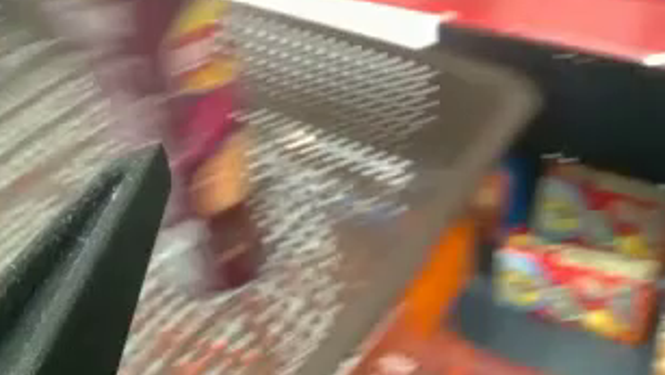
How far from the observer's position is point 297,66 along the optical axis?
53.5cm

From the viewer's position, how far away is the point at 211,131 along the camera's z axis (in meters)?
0.402

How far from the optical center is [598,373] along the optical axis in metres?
0.691

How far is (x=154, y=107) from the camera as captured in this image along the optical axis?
380mm

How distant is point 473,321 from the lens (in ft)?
2.458

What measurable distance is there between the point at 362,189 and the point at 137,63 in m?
0.205

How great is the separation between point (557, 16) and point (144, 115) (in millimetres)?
260

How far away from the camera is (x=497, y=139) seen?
44.5cm

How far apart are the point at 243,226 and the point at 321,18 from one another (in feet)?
0.572

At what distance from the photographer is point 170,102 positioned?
380mm

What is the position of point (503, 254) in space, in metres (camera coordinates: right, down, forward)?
(0.173, 0.068, 0.717)

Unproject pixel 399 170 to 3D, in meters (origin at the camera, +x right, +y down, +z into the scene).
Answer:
(0.050, -0.011, 0.526)

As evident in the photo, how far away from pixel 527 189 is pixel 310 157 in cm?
34.9

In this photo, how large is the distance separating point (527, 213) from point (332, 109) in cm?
36.2

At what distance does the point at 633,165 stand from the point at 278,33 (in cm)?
43.9

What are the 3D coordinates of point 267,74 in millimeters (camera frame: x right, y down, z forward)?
(-47, -83, 555)

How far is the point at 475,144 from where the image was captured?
1.564ft

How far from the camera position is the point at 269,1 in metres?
0.553
